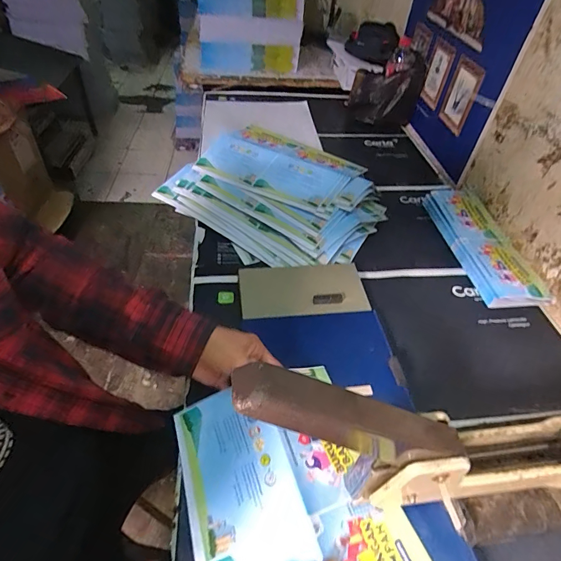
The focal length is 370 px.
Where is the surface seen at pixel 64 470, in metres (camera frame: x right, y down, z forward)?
(-0.317, 0.280, 0.548)

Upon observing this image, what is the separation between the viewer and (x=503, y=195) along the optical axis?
765 mm

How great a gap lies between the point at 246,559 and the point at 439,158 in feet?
3.416

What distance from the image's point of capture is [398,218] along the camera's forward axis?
0.798m

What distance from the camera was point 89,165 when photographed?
238.1 cm

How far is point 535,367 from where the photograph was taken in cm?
56.9

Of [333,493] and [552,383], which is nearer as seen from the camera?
[333,493]

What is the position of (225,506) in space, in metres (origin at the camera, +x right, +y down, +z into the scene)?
(-0.056, 0.231, 0.381)

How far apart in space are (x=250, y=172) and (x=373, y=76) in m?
0.625

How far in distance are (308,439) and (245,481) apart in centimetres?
8.0

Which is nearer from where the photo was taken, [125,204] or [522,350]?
[522,350]

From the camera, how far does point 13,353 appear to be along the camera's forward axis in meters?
0.336

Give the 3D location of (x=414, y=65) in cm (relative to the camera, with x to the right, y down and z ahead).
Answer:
(37.7, -60.4, 104.6)

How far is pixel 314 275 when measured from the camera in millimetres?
631

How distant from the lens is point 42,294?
0.395 m

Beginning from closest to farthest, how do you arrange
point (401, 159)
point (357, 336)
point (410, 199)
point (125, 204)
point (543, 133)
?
point (357, 336) → point (543, 133) → point (410, 199) → point (401, 159) → point (125, 204)

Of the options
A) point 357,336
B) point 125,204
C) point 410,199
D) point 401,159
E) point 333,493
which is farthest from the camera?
point 125,204

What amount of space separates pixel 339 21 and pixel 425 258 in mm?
1696

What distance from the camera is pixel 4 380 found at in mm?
355

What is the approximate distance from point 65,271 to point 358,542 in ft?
1.337

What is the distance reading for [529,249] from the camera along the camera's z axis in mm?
705

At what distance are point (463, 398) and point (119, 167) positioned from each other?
2478 mm

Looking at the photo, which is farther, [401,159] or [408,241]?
[401,159]
